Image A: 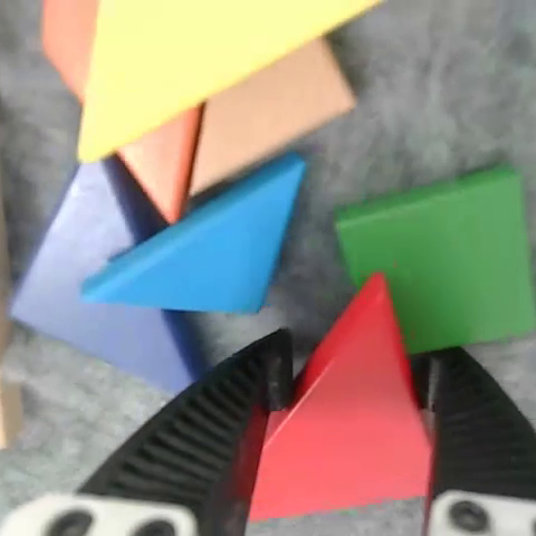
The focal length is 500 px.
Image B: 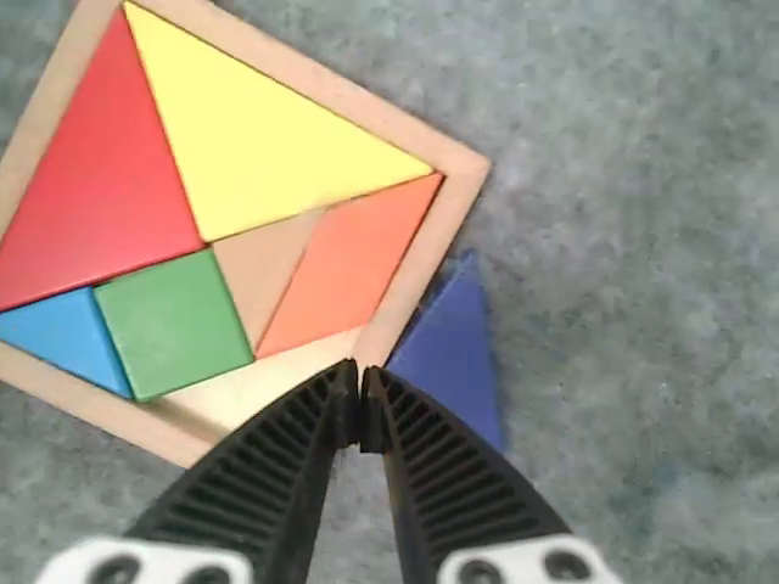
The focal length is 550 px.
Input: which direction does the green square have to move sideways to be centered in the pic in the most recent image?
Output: right
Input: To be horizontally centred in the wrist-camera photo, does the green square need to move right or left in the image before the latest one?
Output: left
